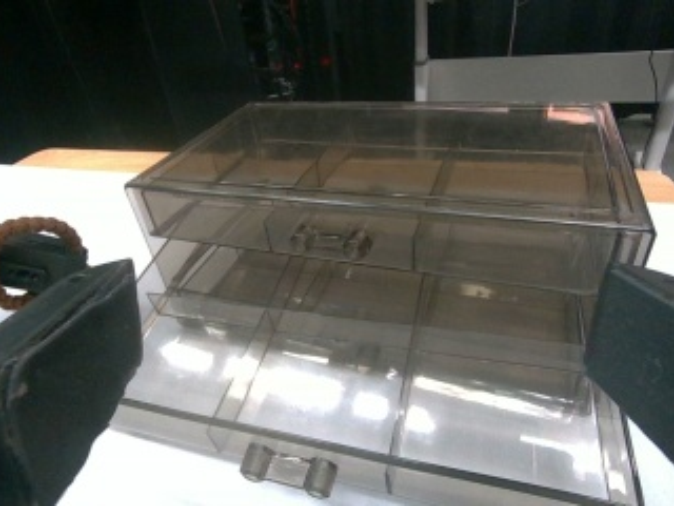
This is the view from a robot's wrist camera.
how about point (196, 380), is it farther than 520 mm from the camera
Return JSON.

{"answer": false}

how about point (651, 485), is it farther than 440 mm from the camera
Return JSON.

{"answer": false}

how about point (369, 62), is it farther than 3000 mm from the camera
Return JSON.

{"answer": false}

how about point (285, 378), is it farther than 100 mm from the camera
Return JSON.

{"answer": true}

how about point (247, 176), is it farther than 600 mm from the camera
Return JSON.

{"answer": false}

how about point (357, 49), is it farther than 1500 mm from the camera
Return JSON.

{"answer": true}

